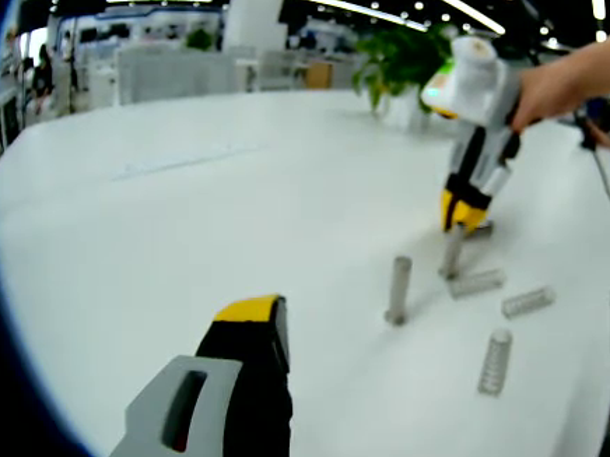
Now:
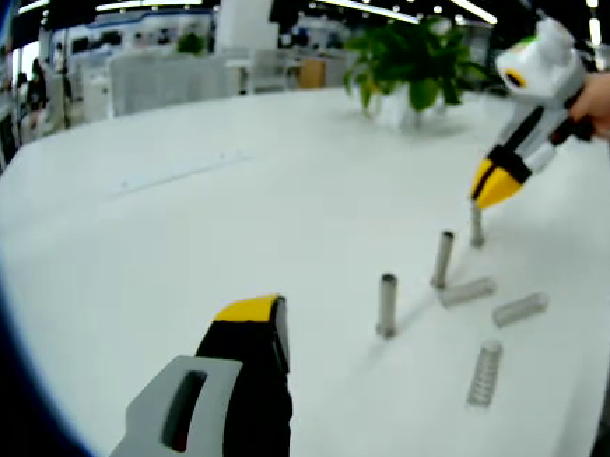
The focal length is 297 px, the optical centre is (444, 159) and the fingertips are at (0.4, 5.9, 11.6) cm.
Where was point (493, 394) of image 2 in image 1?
[503, 383]
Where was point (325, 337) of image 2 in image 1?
[332, 324]
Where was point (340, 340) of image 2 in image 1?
[348, 327]
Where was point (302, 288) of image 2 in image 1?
[306, 280]
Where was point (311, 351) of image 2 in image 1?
[318, 338]
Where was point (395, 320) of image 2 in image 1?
[405, 307]
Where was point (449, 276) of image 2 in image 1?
[459, 266]
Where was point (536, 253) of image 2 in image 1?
[544, 248]
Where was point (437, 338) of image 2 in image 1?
[446, 328]
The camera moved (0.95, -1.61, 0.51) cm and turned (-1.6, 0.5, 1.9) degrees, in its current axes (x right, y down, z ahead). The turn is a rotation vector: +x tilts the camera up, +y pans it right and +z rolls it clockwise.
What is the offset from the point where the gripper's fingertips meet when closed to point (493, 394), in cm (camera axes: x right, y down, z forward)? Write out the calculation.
Match in image 1: (503, 383)
Lens distortion: too large to triangulate
Estimated depth: about 15.4 cm
Right of the camera: about 3.4 cm
Down from the camera: about 16.1 cm
Offset = (right, down, depth) - fingertips = (3.4, 16.1, 15.4) - (0.4, 5.9, 11.6) = (3.0, 10.2, 3.8) cm
Between the fingers? no
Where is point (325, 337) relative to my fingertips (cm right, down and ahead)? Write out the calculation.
Match in image 1: (332, 324)
Lens distortion: too large to triangulate
Estimated depth: about 17.8 cm
Right of the camera: about -8.8 cm
Down from the camera: about 13.2 cm
Offset = (right, down, depth) - fingertips = (-8.8, 13.2, 17.8) - (0.4, 5.9, 11.6) = (-9.2, 7.3, 6.2) cm
Between the fingers? no
